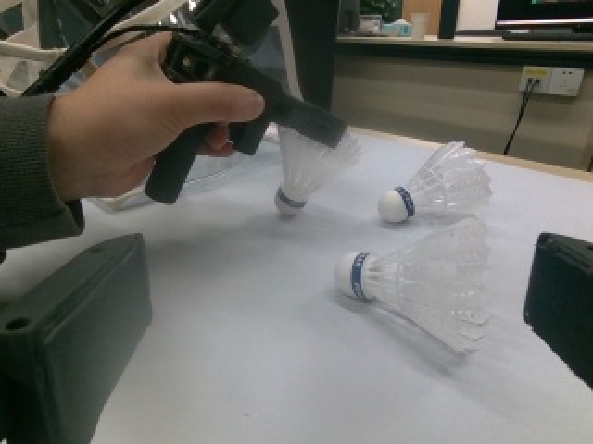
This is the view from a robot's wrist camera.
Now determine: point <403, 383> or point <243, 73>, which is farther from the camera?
point <243, 73>

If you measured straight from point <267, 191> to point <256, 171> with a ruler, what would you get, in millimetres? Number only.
57

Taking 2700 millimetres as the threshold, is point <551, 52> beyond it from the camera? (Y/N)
N

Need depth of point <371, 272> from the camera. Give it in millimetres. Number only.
212

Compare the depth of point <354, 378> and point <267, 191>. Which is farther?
point <267, 191>

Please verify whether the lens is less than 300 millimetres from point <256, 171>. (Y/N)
N

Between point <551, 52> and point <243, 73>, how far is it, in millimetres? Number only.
1389

